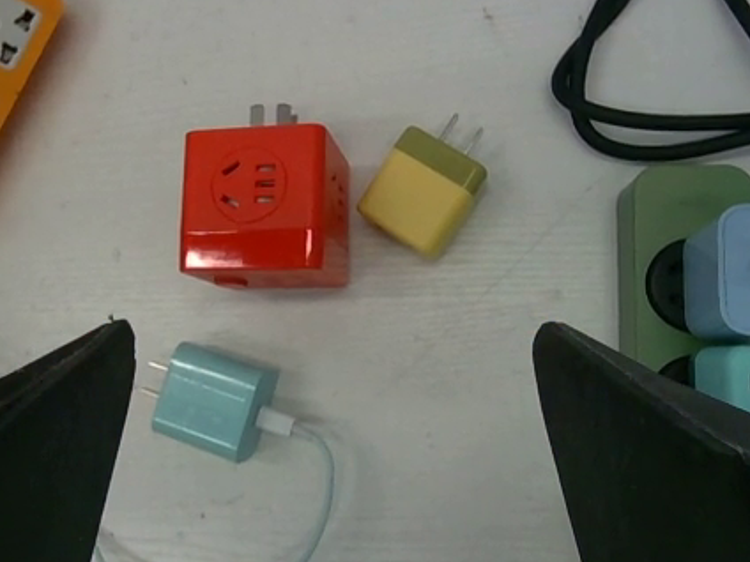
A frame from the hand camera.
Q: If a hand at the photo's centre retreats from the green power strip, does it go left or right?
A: left
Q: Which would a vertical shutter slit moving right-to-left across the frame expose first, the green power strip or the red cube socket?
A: the green power strip
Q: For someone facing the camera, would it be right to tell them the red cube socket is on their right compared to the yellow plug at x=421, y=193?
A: yes
